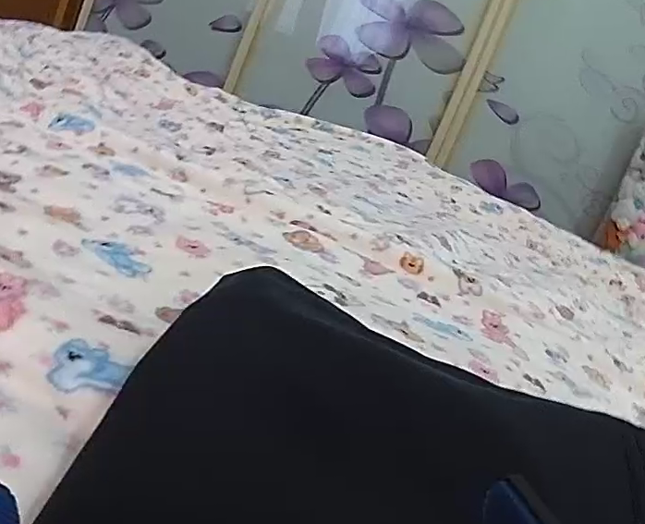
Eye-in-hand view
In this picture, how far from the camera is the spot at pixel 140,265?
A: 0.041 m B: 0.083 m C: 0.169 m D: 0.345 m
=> D
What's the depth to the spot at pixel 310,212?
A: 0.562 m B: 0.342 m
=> A
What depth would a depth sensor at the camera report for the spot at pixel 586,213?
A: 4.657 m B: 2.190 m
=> B
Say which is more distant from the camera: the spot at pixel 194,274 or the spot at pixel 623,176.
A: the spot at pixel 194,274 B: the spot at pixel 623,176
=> B
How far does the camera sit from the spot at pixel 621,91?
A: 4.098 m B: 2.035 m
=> B
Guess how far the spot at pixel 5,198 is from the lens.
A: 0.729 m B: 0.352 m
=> B
